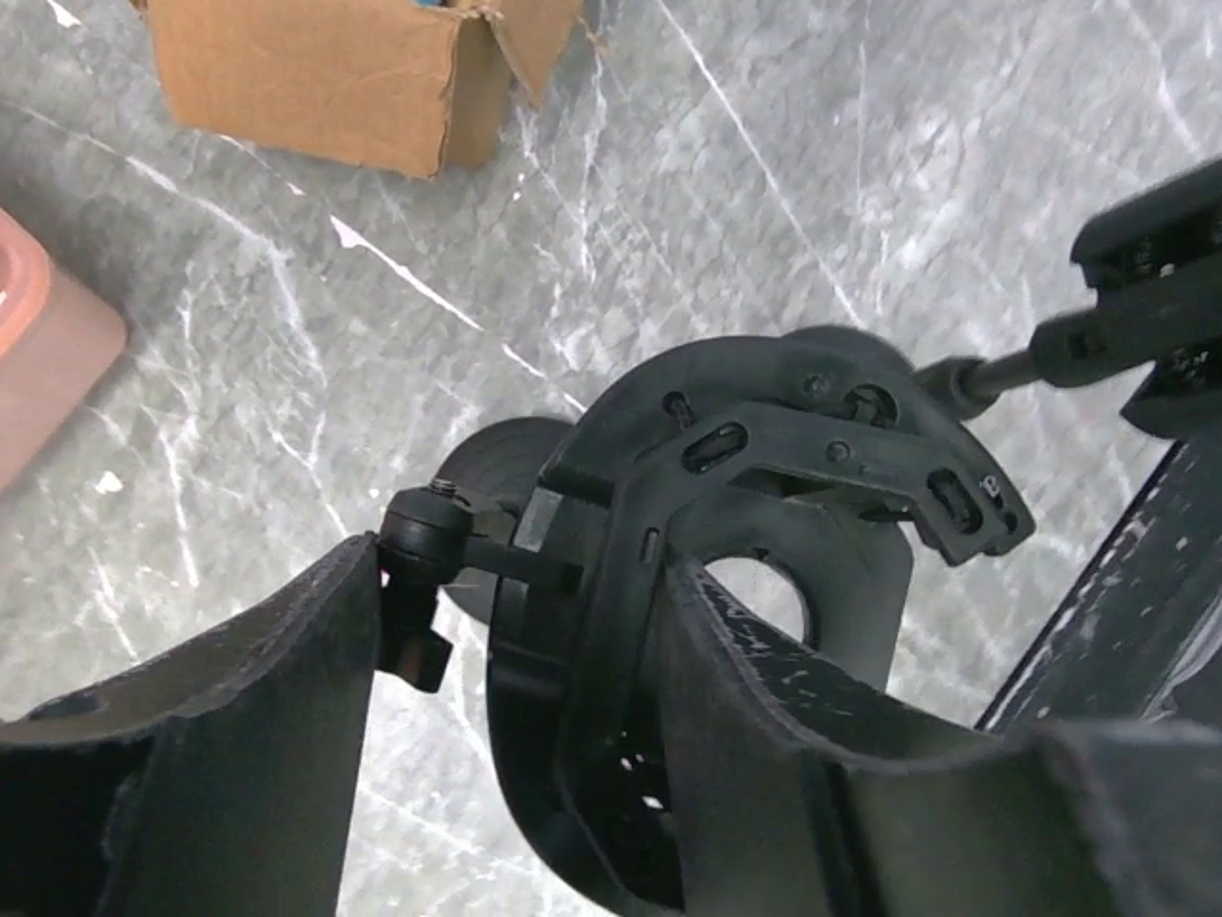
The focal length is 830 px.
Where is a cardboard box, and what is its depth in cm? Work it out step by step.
Pixel: (352, 81)
Endpoints: (165, 88), (543, 88)
Apparent size = 543 − 165 = 378 px
Real size ≈ 15.5 cm
Distance from the camera = focal length × real size ÷ apparent size = 830 × 15.5 ÷ 378 = 34.0 cm
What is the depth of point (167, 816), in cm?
5.9
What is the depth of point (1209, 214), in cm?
15.8
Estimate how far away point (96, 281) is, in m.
0.429
